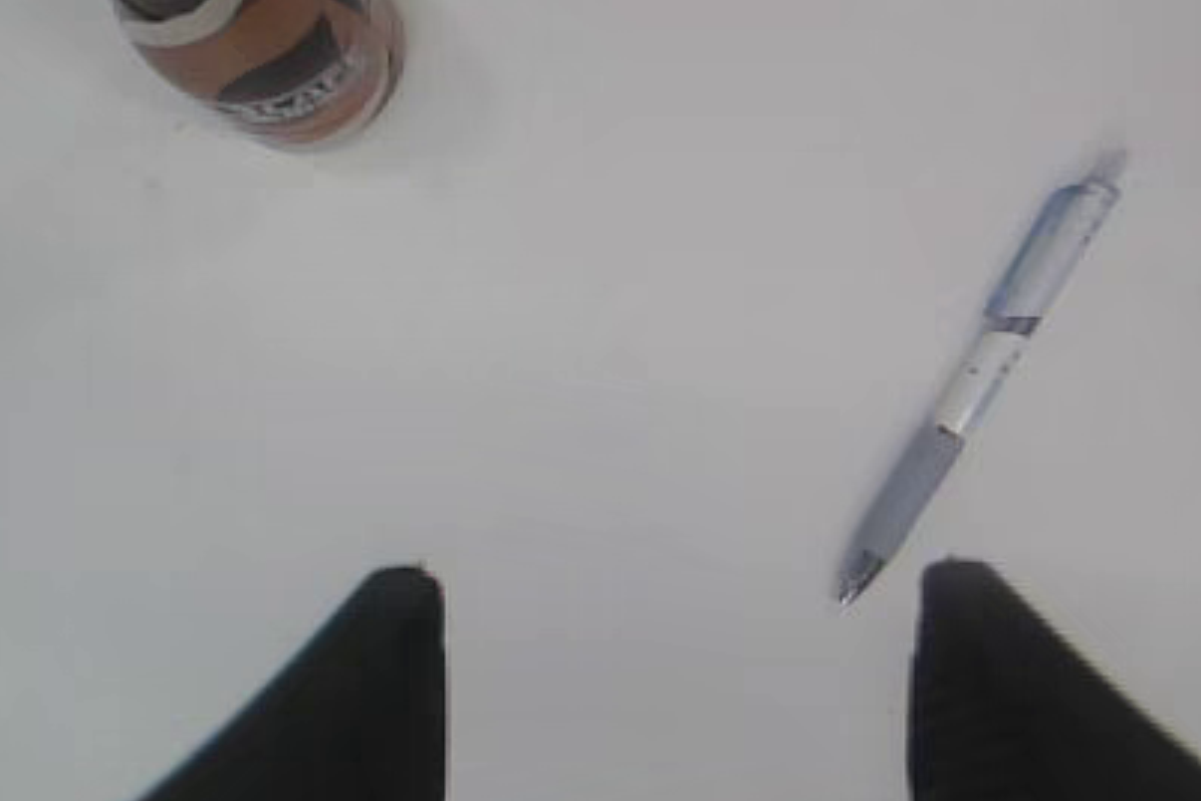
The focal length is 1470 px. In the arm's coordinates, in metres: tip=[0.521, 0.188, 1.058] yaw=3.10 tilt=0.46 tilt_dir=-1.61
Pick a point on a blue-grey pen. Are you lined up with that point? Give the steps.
Blue-grey pen: at (1077, 210)
Spot straight below the gripper: (666, 491)
Offset right in the image ≈ 0.114 m
Offset up in the image ≈ 0.079 m
Image right, in the arm's axes = (cos(yaw), sin(yaw)) = (cos(3.10), sin(3.10)) = (-0.999, 0.042)
Image up, in the arm's axes = (-sin(yaw), cos(yaw)) = (-0.042, -0.999)
Move = offset right × image right + offset up × image up = 0.114 × (-0.999, 0.042) + 0.079 × (-0.042, -0.999) = (-0.117, -0.074) m
Target = tip + move = (0.521, 0.188) + (-0.117, -0.074) = (0.404, 0.114) m
Length of the move = √((-0.117)² + (-0.074)²) = 0.138 m
Lined up (within 0.02 m)? 0.138 ≥ 0.02, so no
